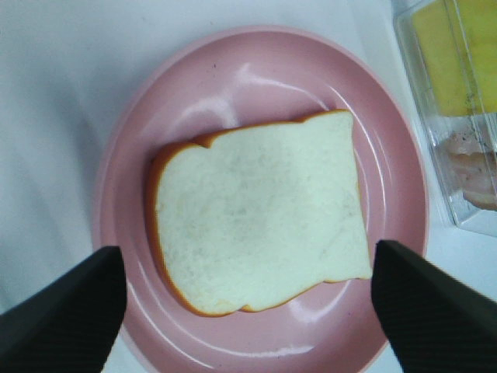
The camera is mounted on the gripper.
Q: fingertips to the bread at column 254, row 215, forward component along the gripper's pointing direction only?
A: 3.2 inches
Q: fingertips to the pink plate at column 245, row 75, forward component along the gripper's pointing direction only?
A: 5.0 inches
Q: how far sideways is the bread at column 254, row 215 from the tool tip
A: 0.2 inches to the right
